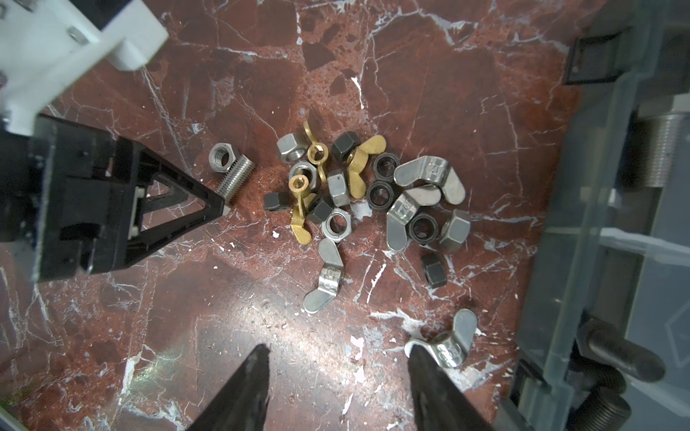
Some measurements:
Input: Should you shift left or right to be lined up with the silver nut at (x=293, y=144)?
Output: left
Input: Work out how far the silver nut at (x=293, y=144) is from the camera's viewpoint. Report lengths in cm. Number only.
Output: 18.5
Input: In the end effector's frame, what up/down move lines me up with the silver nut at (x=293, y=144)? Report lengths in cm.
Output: 5.1 up
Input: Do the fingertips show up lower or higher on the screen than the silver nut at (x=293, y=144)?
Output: lower
